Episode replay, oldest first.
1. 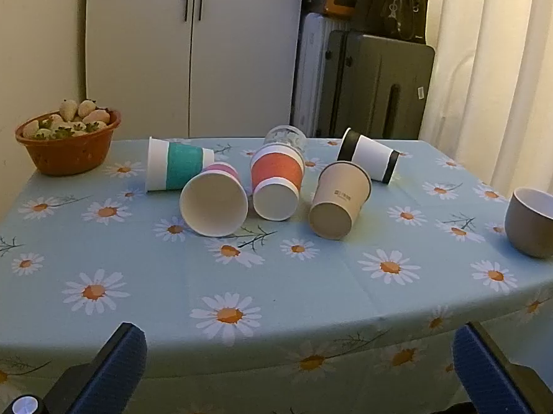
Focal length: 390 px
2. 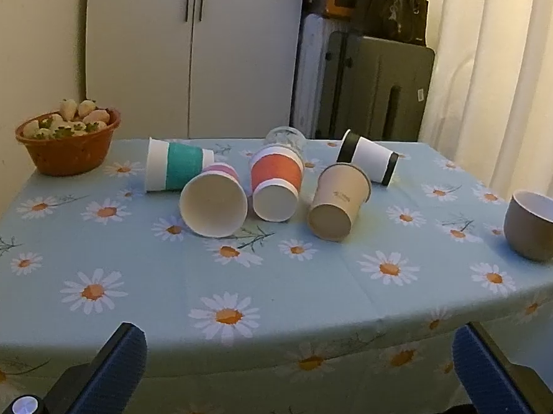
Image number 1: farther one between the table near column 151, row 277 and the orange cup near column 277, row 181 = The orange cup.
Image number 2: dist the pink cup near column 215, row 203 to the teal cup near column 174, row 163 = 11.0 centimeters.
